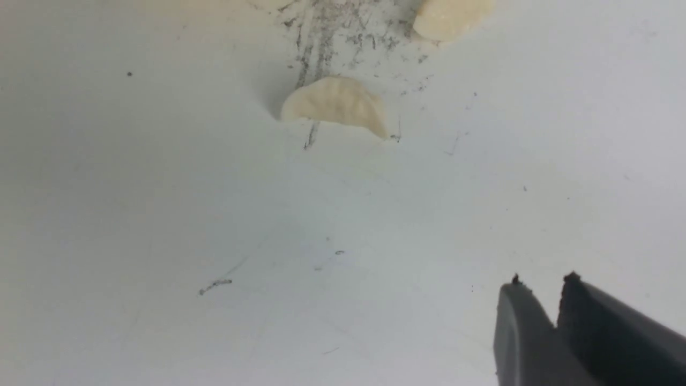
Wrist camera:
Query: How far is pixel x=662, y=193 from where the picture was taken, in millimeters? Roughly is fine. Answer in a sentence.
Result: I'd estimate 248 millimeters.
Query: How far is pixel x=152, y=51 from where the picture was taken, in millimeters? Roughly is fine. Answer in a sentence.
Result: I'd estimate 292 millimeters.
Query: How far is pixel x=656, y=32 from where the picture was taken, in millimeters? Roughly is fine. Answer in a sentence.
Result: I'd estimate 283 millimeters.
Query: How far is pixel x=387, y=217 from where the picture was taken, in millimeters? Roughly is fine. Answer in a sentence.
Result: I'd estimate 249 millimeters.
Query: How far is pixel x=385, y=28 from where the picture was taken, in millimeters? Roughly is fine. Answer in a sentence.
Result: I'd estimate 291 millimeters.
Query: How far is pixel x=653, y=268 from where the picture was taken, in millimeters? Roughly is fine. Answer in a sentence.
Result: I'd estimate 235 millimeters.
